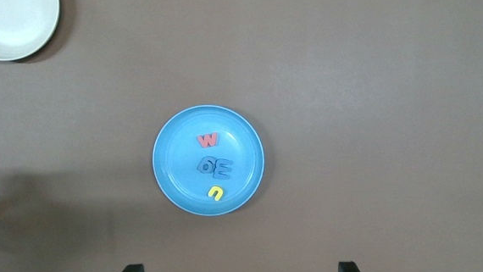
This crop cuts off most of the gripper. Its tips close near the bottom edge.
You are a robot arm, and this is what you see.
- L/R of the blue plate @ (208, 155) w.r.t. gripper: Left.
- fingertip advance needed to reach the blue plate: 0.44 metres.
